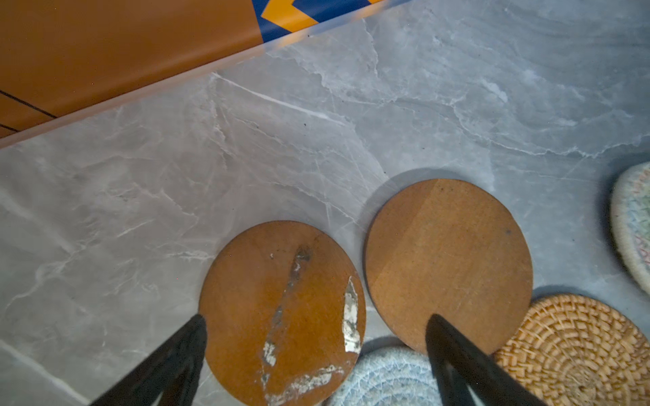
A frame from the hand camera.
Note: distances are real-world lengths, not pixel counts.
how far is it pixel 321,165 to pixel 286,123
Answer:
4.3 cm
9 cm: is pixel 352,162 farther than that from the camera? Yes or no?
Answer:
yes
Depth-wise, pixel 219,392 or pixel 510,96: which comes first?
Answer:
pixel 219,392
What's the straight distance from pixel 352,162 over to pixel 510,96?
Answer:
13.6 cm
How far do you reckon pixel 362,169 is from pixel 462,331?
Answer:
12.1 cm
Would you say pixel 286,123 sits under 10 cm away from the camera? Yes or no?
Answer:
no
